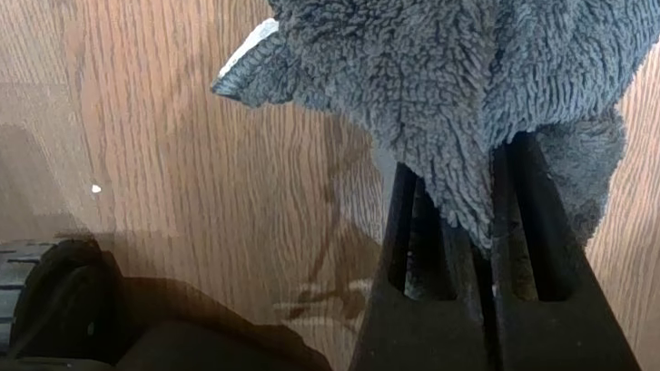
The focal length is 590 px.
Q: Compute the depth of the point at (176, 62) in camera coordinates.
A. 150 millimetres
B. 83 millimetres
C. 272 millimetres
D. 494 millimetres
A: D
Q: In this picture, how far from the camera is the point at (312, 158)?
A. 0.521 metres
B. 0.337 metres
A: A
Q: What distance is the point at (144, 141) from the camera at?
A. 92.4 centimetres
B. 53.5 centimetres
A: B
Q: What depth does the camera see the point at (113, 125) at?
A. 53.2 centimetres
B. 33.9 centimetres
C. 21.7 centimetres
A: A
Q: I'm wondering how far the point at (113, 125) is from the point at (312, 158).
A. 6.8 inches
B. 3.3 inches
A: A
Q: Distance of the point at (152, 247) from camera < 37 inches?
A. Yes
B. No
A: A
